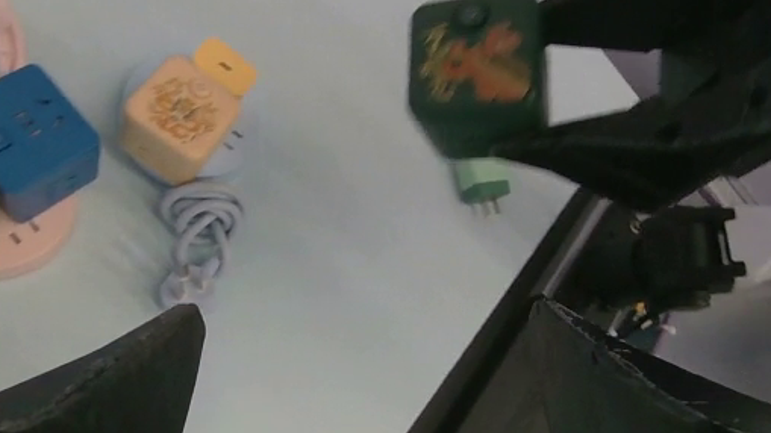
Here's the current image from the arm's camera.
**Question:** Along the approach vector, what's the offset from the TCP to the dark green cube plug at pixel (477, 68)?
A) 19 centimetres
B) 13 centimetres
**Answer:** B

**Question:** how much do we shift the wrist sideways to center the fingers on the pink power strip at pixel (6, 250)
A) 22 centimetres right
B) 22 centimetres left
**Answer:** B

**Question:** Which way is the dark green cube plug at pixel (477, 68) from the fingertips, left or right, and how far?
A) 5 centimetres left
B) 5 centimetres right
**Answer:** B

